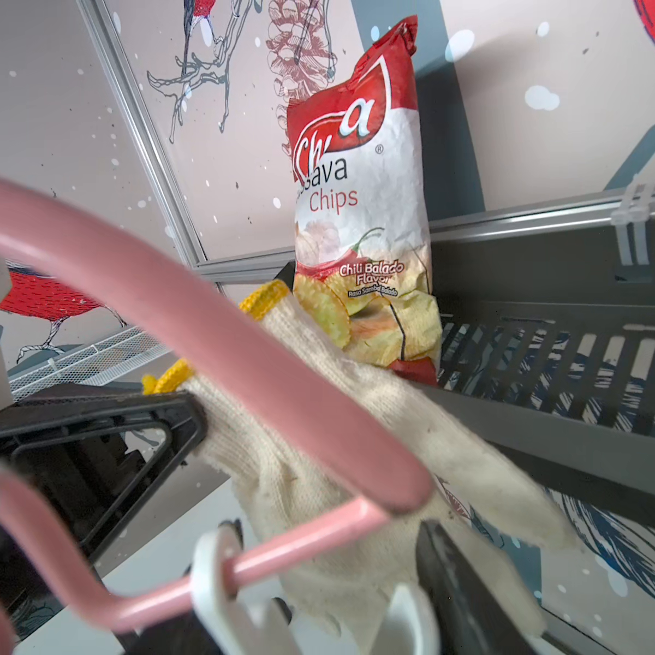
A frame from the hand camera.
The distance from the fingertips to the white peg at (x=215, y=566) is 3.0 centimetres.
